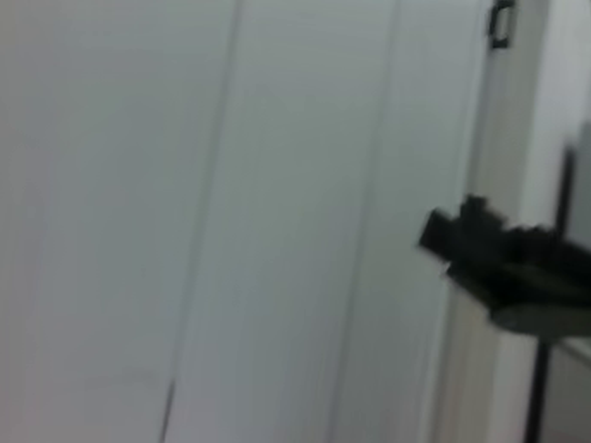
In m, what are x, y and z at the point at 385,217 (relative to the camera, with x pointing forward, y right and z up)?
(0.968, 0.083, 0.004)

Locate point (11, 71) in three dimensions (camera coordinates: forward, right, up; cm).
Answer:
(44.1, -12.1, 6.4)

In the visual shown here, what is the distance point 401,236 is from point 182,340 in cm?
44.0

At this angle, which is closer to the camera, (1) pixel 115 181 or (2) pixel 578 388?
(1) pixel 115 181

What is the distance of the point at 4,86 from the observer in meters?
0.439

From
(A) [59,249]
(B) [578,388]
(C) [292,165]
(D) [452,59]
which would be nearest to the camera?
(A) [59,249]

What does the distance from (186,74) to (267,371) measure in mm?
260

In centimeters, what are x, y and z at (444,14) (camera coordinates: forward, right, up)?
(105.4, 14.9, 20.9)

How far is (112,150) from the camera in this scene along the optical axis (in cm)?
52.1

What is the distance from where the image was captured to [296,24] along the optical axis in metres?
0.714

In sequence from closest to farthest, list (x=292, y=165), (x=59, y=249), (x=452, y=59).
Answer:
1. (x=59, y=249)
2. (x=292, y=165)
3. (x=452, y=59)

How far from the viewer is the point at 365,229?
3.009 feet

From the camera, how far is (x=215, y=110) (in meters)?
0.619

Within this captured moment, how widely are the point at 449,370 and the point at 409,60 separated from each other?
52.2 centimetres

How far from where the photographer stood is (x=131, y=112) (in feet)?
1.751

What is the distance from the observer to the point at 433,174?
3.606ft

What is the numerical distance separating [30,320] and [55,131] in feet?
0.288

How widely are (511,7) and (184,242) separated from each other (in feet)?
3.070

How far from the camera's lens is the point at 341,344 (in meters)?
0.905

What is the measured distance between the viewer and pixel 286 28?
0.699 meters

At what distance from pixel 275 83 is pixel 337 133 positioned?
0.443ft

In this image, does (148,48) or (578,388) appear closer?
(148,48)

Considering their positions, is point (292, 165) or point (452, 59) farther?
point (452, 59)
